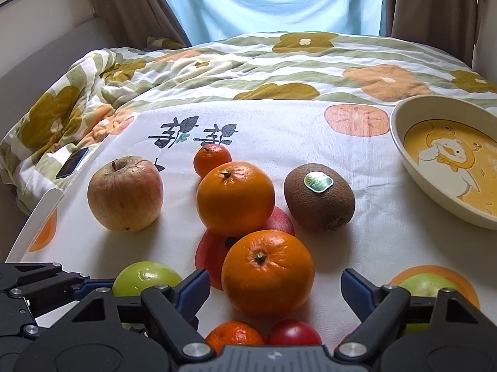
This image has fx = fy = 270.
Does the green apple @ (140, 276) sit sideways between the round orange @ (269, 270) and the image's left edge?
yes

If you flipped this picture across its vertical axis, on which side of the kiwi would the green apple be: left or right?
right

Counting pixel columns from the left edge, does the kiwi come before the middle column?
no

